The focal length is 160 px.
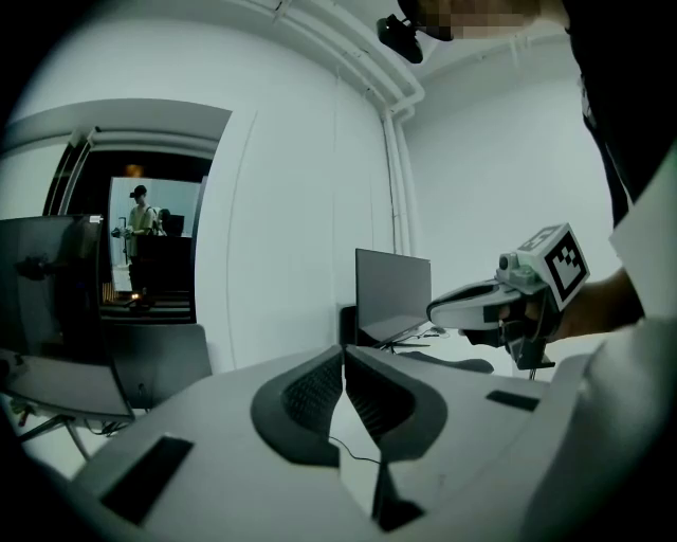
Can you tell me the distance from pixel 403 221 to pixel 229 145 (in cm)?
104.2

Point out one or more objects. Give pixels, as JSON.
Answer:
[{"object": "person", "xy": [140, 217]}]

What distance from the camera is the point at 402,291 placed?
680 mm

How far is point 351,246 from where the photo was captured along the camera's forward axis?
80.6 centimetres

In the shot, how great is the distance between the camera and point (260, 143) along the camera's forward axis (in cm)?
50.7

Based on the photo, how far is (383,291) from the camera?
595 mm

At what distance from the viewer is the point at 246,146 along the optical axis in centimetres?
47.2

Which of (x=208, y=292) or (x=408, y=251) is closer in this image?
(x=208, y=292)

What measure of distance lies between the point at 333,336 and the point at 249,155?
83.6cm

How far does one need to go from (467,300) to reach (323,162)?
32.89 inches

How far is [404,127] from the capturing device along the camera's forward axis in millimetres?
1278

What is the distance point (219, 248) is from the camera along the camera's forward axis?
1.361 feet

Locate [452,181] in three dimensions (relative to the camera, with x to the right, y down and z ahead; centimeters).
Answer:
(86.1, -68.2, 100.7)

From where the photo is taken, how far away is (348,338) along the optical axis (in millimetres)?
594

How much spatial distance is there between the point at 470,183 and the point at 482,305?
1314 millimetres

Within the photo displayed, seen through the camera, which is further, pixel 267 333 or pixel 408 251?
pixel 408 251

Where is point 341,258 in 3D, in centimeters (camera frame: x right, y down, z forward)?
(-0.3, -4.8, 75.6)

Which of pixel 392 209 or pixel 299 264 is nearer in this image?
pixel 299 264
